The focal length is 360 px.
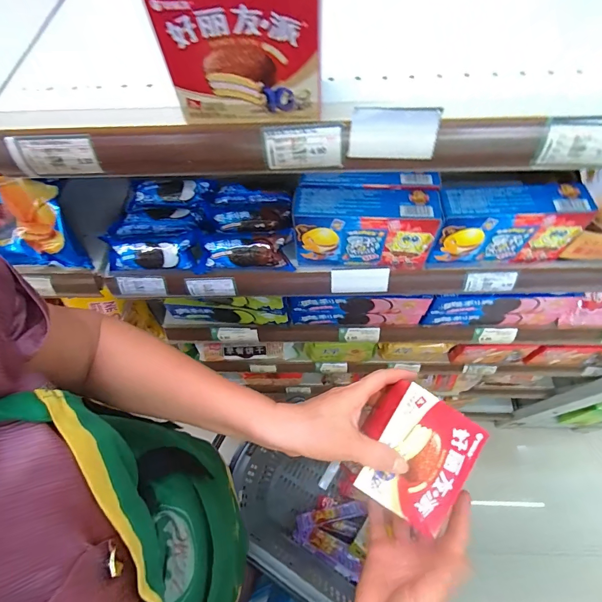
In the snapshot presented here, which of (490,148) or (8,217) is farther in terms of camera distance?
(8,217)

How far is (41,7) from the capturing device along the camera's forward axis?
45.0 centimetres

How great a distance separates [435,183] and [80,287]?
454 mm

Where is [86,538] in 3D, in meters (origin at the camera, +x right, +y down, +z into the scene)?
(-0.117, 0.130, 0.199)

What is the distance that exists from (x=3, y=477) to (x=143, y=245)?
11.51 inches

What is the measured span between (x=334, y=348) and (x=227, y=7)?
24.09 inches

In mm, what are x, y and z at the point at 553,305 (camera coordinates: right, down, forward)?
(375, 6, 542)

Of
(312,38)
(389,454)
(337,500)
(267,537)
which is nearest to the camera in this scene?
(312,38)

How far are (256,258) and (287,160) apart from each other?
155 millimetres

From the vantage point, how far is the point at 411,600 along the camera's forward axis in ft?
0.950

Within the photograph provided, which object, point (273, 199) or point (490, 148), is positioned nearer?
point (490, 148)

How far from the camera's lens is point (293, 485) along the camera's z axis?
1.211m

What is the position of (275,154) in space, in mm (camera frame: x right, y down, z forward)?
(-21, -118, 293)

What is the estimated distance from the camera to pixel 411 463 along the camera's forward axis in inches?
12.86

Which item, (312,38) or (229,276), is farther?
(229,276)

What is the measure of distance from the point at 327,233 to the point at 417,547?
323 millimetres

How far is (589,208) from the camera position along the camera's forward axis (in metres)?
0.365

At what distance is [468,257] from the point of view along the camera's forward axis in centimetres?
42.5

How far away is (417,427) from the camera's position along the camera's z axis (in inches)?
13.07

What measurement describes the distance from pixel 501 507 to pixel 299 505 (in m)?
0.687

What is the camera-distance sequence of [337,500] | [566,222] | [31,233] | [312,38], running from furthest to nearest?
[337,500], [31,233], [566,222], [312,38]

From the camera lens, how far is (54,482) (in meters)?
0.199

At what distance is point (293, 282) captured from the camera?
461 millimetres
